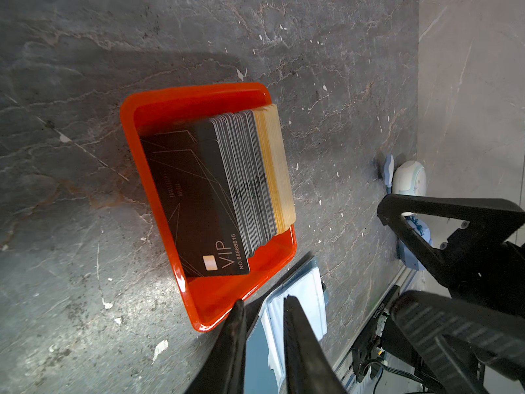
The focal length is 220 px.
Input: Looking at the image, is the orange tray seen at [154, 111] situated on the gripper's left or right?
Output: left
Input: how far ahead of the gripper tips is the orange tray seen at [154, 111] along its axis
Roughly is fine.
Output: approximately 0.06 m
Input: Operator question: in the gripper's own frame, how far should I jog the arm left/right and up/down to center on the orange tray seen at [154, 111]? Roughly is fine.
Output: left: 0.06 m, then up: 0.07 m
